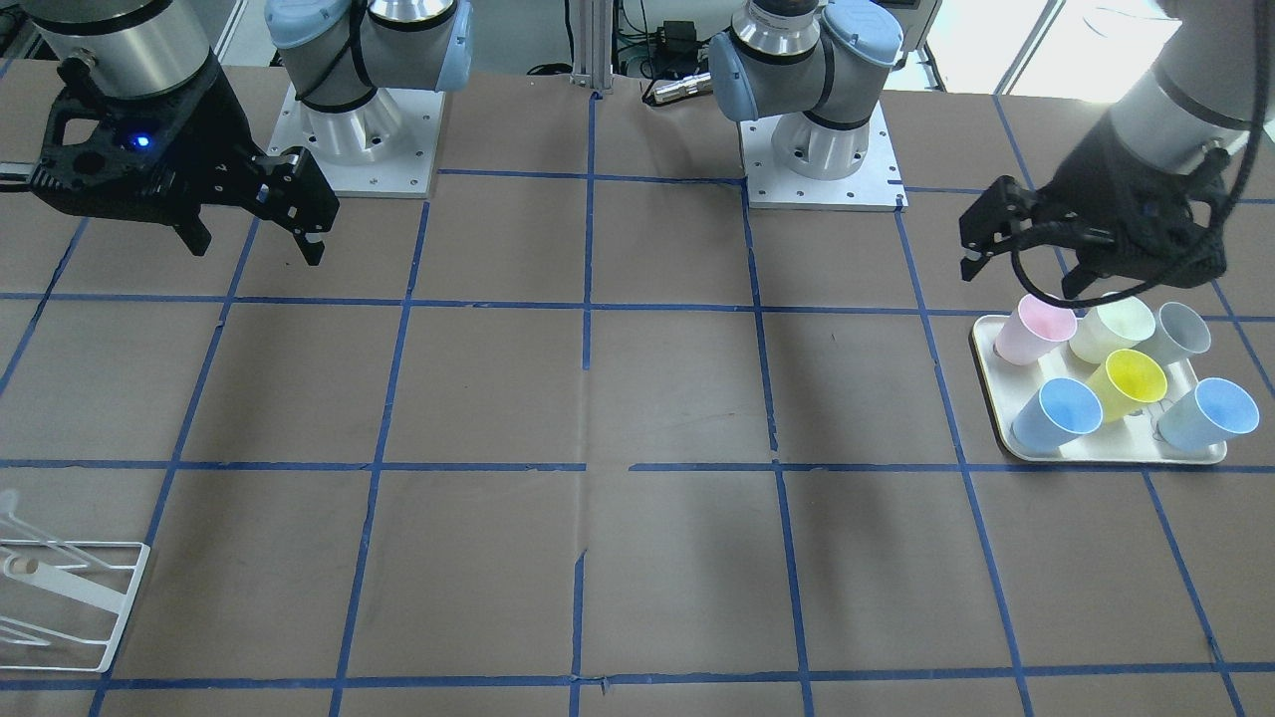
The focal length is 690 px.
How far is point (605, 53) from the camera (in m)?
1.139
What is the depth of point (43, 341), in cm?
90.4
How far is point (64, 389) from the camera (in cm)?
87.0
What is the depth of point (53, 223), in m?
0.993
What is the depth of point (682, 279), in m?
1.000
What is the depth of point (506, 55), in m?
2.270
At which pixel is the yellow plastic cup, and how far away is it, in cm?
(1132, 380), 89.4 cm
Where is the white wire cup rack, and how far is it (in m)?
(26, 570), 0.599 m
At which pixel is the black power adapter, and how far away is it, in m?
(679, 34), 2.259 m
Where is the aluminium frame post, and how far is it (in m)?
(593, 68), 1.160 m
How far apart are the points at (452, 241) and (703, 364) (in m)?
0.413
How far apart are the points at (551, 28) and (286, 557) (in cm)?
202.8
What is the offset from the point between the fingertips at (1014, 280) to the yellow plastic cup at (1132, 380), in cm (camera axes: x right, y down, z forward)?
30.9, 9.4, 29.2
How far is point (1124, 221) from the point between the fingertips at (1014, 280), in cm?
13.3
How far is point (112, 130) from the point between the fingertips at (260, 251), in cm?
17.5
